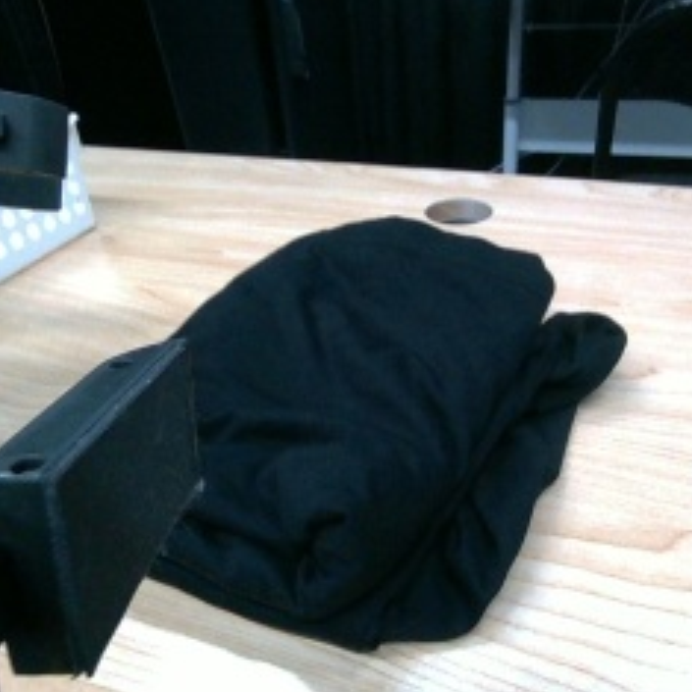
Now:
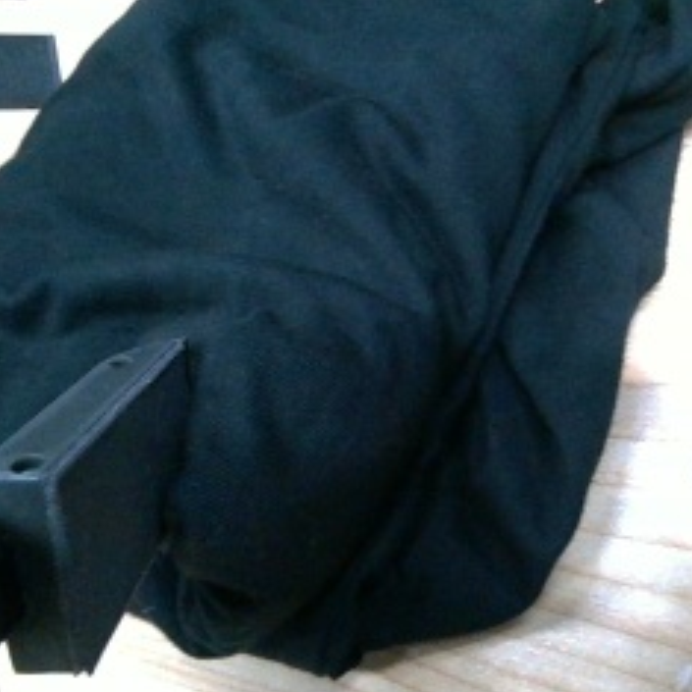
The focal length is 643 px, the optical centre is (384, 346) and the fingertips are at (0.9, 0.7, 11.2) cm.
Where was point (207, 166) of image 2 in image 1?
[316, 369]
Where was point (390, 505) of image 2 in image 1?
[405, 562]
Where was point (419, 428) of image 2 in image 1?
[425, 524]
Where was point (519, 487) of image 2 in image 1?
[474, 563]
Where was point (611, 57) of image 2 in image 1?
[542, 357]
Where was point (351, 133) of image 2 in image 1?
[405, 370]
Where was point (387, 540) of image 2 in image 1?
[401, 580]
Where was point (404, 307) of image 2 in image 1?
[431, 457]
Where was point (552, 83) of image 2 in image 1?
[511, 366]
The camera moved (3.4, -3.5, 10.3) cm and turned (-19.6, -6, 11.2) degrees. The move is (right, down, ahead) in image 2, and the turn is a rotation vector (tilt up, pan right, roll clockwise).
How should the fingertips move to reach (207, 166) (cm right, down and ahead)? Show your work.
Same point in image 1: (316, 369)
Lens distortion: small
Without the rotation = (316, 369) rotated by (19.6, 6, -11.2) degrees = (366, 151)
Parallax in x = 366 − 207 = 159 px
Pixels from centre = 366 − 384 = -18 px
Depth = (focal length × move right − pixels from centre × move ahead) ÷ parallax = (643 × 3.4 − (-18) × 10.3) ÷ 159 = (2186.2 − (-185.4)) ÷ 159 = 2371.6 ÷ 159 = 14.9 cm
Right of the camera = (x − centre x) × depth ÷ focal length = (207 − 384) × 14.9 ÷ 643 = -4.1 cm
Down from the camera = (y − centre y) × depth ÷ focal length = (166 − 346) × 14.9 ÷ 643 = -4.2 cm
From the fingertips = (right, down, depth) − fingertips = (-4.1, -4.2, 14.9) − (0.9, 0.7, 11.2) = (-5.0, -4.9, 3.7) cm
Between the fingers? no
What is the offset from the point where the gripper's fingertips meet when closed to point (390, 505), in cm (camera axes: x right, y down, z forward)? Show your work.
Same point in image 1: (405, 562)
Lens distortion: small
Without the rotation = (405, 562) rotated by (19.6, 6, -11.2) degrees = (489, 322)
Parallax in y = 322 − 505 = -183 px
Pixels from centre = 322 − 346 = -24 px
Depth = (focal length × move down − pixels from centre × move ahead) ÷ parallax = (643 × (-3.5) − (-24) × 10.3) ÷ (-183) = (-2250.5 − (-247.2)) ÷ (-183) = -2003.3 ÷ (-183) = 10.9 cm
Right of the camera = (x − centre x) × depth ÷ focal length = (390 − 384) × 10.9 ÷ 643 = 0.1 cm
Down from the camera = (y − centre y) × depth ÷ focal length = (505 − 346) × 10.9 ÷ 643 = 2.7 cm
From the fingertips = (right, down, depth) − fingertips = (0.1, 2.7, 10.9) − (0.9, 0.7, 11.2) = (-0.8, 2.0, -0.3) cm
Between the fingers? no
